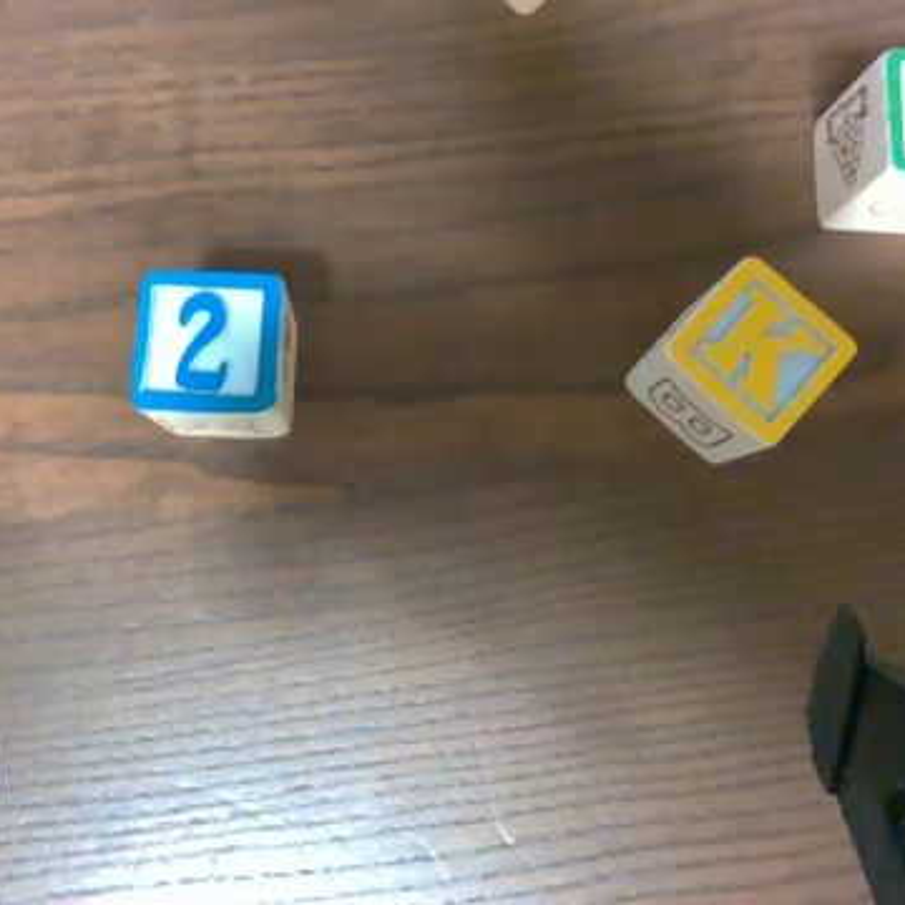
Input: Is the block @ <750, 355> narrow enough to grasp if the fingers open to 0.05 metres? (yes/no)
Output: yes
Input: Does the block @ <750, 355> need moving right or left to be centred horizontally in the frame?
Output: left
